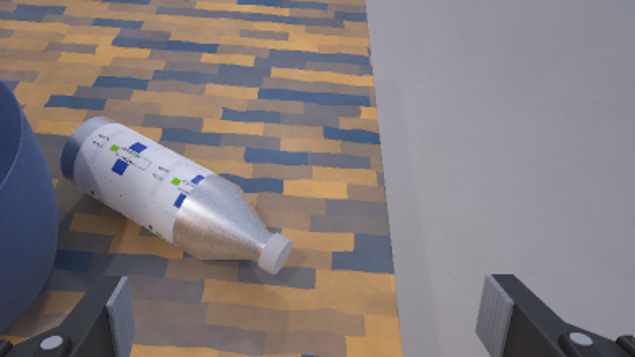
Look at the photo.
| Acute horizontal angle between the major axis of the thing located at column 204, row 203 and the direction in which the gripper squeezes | 32 deg |
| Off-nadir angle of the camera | 40 deg |
